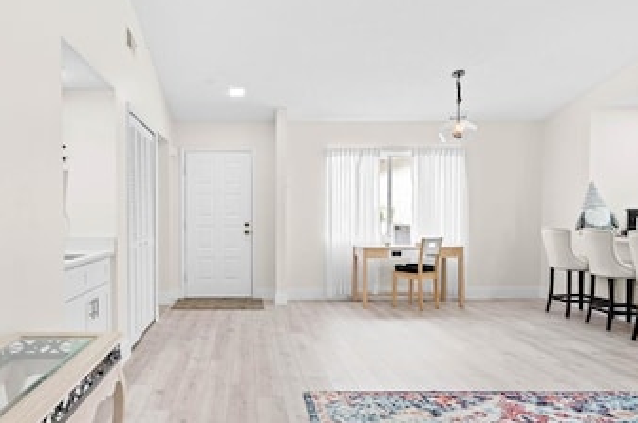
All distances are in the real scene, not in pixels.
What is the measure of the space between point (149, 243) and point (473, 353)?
3065mm

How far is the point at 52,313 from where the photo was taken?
2.33m

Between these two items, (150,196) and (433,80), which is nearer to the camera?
(150,196)

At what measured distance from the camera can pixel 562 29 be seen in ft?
16.8

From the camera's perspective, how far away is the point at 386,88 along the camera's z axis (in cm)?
608

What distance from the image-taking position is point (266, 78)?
5.62 meters

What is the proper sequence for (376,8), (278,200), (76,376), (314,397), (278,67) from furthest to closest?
(278,200), (278,67), (376,8), (314,397), (76,376)

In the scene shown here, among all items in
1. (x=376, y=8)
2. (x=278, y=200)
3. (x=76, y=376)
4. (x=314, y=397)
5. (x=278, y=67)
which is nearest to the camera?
(x=76, y=376)

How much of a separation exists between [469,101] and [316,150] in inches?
77.6

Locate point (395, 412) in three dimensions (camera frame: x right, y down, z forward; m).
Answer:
(0.42, 1.16, 2.99)

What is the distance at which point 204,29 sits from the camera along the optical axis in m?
4.61

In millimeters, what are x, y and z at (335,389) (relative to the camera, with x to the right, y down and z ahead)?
(83, 1168, 3335)

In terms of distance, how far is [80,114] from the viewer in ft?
11.2

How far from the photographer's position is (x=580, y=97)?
6699 mm

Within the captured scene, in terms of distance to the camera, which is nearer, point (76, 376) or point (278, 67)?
point (76, 376)

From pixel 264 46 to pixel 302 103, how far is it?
4.69 ft

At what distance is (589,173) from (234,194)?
426 cm

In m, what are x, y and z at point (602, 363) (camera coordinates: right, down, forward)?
(2.14, 1.18, 4.28)

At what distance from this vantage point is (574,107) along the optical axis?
22.4ft

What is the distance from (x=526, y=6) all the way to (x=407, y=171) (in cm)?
292

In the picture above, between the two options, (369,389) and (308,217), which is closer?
(369,389)

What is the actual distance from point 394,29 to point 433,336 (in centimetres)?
288

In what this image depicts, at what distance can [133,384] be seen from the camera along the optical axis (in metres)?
3.24
